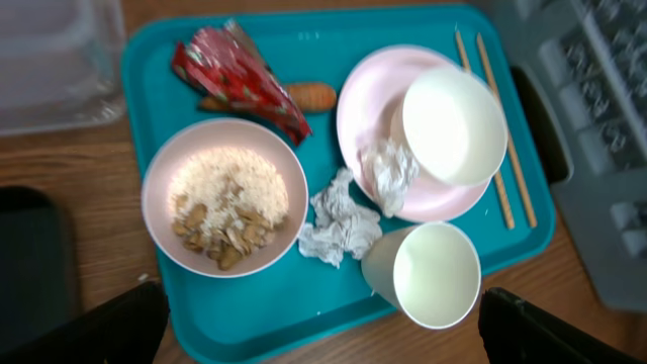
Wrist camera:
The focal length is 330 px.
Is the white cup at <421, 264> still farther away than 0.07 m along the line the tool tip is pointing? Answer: yes
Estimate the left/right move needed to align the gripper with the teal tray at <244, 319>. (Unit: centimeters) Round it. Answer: 7 cm to the left
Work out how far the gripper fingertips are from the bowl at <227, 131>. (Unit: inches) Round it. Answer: roughly 8 in
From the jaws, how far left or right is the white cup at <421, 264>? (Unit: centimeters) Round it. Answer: 9 cm to the right
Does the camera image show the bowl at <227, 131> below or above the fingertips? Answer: above
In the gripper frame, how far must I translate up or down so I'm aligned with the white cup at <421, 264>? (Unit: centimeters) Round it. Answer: 13 cm down
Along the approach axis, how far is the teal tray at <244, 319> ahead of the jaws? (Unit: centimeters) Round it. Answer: roughly 13 cm
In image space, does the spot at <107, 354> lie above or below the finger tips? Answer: below
